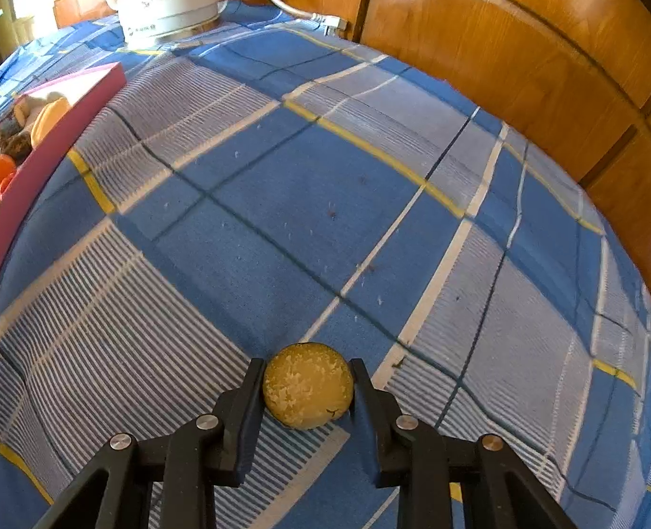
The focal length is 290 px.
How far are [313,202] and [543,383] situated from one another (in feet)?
0.637

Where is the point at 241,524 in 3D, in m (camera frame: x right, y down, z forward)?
(-0.034, 0.111, 0.084)

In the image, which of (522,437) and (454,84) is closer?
(522,437)

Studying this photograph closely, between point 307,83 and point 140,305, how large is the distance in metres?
0.233

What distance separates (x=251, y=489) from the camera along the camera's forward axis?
94mm

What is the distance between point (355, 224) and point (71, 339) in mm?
171

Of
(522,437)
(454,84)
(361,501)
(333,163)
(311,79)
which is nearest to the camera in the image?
(361,501)

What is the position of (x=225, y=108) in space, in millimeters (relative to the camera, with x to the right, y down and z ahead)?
(-77, -128, 201)

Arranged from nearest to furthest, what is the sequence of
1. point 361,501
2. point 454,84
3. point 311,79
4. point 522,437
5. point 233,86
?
point 361,501
point 522,437
point 233,86
point 311,79
point 454,84

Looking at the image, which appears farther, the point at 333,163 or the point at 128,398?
the point at 333,163

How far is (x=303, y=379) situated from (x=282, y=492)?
0.057 metres

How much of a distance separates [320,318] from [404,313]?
4.6cm

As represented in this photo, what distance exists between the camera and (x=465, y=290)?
163mm

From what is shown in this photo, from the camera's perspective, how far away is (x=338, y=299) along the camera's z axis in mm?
146

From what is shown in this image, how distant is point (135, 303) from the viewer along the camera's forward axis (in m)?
0.122

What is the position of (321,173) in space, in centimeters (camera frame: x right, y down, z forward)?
(-0.2, -5.9, 18.4)

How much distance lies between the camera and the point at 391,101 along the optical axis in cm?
24.5

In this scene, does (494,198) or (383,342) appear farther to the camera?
(494,198)

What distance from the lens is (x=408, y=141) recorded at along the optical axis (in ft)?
0.711

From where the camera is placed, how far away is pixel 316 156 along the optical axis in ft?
0.625

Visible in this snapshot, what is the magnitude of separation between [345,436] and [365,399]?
0.041 metres

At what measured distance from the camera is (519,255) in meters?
0.187

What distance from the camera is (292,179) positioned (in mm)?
177
